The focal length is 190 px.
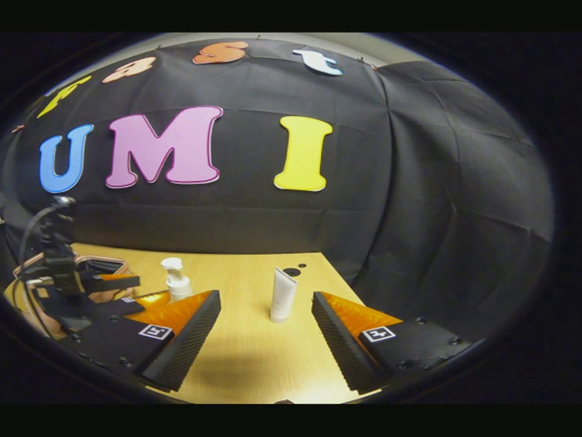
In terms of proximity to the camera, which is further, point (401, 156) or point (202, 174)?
point (401, 156)

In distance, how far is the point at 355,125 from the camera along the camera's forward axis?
1.649ft

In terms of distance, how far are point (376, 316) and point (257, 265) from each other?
0.47 metres

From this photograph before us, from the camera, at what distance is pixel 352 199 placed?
1.999ft

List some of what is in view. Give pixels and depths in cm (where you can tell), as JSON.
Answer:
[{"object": "tube", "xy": [283, 295], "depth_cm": 28.2}, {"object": "pump bottle", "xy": [175, 279], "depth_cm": 26.1}, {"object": "suitcase", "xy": [87, 264]}]

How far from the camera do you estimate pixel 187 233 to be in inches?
20.24

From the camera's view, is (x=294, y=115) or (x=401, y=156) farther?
(x=401, y=156)

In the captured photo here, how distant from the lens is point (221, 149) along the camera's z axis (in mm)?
435

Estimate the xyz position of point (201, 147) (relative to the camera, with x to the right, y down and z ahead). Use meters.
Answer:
(-0.229, -0.223, 0.414)

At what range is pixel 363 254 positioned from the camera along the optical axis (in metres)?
0.74

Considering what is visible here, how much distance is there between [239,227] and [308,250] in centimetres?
26.7

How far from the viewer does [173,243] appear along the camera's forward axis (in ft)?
1.69

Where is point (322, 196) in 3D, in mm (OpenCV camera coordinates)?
(100, -80, 574)

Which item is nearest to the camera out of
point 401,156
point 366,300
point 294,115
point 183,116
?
point 183,116

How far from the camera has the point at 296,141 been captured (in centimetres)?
48.1

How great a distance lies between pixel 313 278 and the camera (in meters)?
0.49

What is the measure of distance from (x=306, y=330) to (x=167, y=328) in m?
0.31

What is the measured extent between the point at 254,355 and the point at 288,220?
17.54 inches
